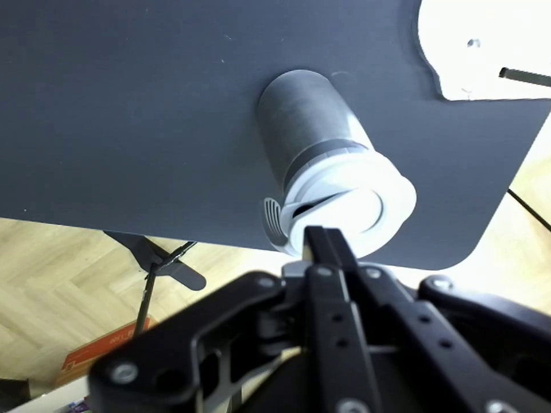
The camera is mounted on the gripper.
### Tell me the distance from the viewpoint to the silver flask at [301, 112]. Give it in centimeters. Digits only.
37.2

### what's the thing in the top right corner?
It's a flat white piece with a small hole in it, partly out of frame.

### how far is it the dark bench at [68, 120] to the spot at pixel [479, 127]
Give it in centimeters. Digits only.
49.5

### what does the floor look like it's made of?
light wood, herringbone pattern

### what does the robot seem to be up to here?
reaching for a lidded cup

